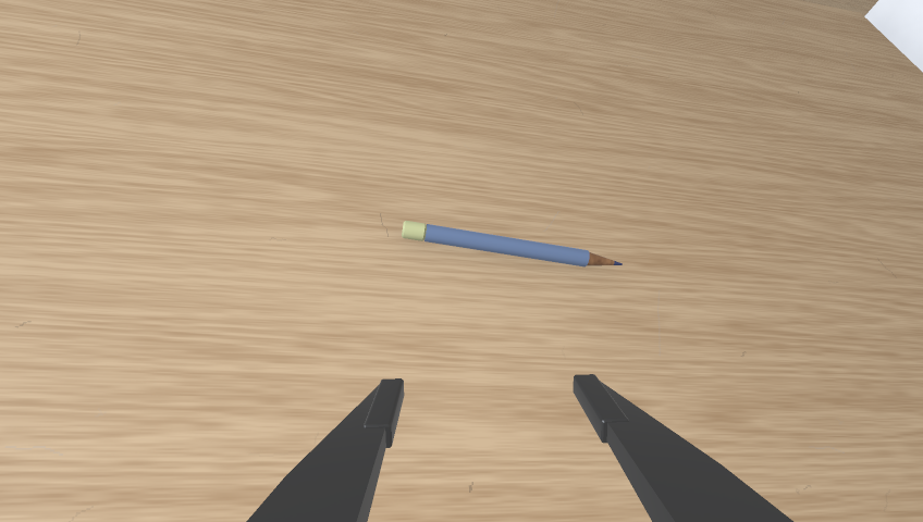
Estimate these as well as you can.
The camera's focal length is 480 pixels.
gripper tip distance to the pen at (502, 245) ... 10 cm
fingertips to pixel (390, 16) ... 31 cm
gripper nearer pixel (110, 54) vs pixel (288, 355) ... pixel (288, 355)
